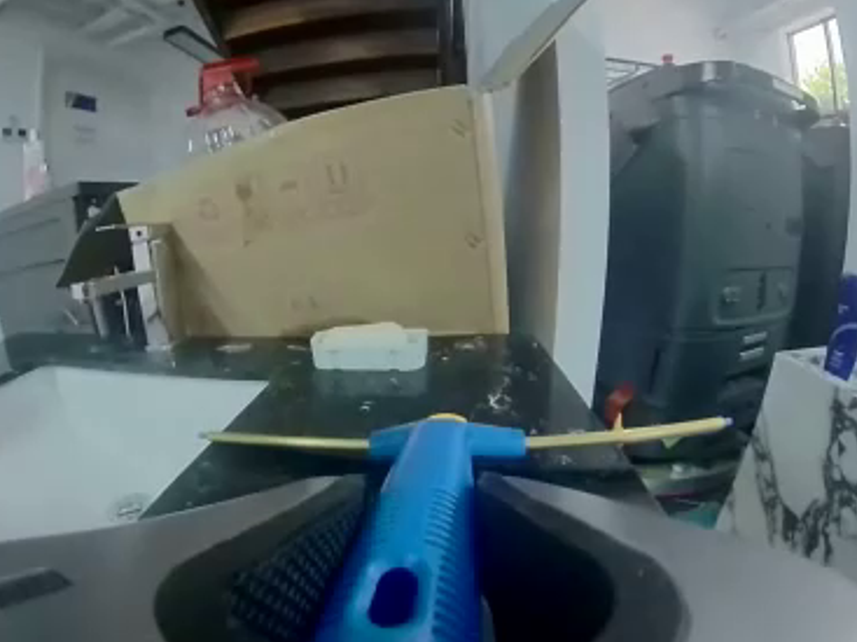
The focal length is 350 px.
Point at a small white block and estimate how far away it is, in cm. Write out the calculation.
Position in the image: (370, 346)
Edge pixels: (311, 347), (428, 347)
Apparent size = 428 − 311 = 117 px
True size ≈ 12.4 cm
Distance = focal length × true size / apparent size = 350 × 12.4 / 117 = 37.1 cm
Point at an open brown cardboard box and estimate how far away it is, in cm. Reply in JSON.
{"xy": [325, 243], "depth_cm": 41.3}
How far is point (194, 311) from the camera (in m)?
0.473
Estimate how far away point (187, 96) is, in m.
2.751
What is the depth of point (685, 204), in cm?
63.6
